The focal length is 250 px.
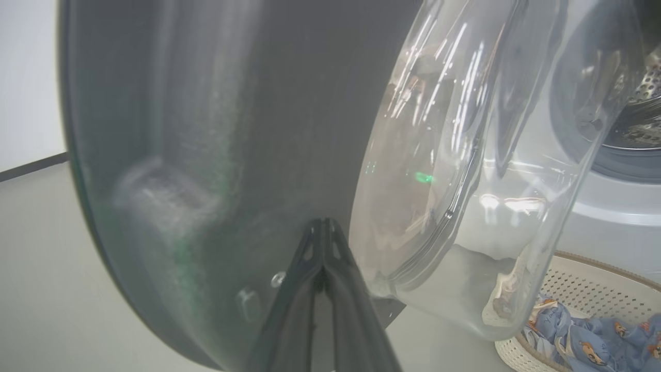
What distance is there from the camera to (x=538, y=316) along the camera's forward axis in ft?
1.65

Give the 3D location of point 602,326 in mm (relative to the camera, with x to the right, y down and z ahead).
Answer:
(556, 256, 488)

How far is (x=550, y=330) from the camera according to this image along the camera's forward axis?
1.556 ft

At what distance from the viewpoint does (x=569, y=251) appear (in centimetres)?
51.8

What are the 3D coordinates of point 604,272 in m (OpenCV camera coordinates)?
(0.535, 0.139, 0.471)

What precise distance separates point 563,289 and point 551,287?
22 mm

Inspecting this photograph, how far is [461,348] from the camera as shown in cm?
52.2

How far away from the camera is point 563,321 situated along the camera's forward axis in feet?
1.57

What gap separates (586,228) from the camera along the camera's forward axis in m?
0.47

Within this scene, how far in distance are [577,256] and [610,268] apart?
5.7 centimetres

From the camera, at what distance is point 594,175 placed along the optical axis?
421 mm

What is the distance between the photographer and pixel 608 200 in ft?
1.42

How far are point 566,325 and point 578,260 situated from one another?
13.0 cm

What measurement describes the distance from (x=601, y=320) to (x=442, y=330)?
33.0 centimetres

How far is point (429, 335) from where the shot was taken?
0.55 m

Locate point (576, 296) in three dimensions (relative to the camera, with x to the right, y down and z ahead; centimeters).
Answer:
(52.5, 20.5, 52.2)
